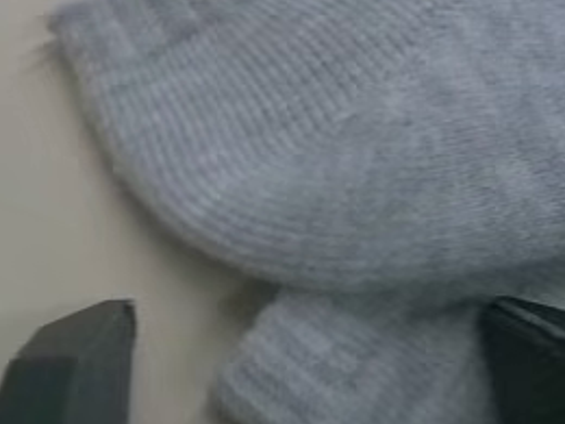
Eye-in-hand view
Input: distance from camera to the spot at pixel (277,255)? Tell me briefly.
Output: 3.7 inches.
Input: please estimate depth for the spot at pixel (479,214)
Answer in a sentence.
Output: It's about 3.8 inches away.
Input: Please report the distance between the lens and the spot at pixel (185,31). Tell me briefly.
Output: Roughly 4.2 inches.
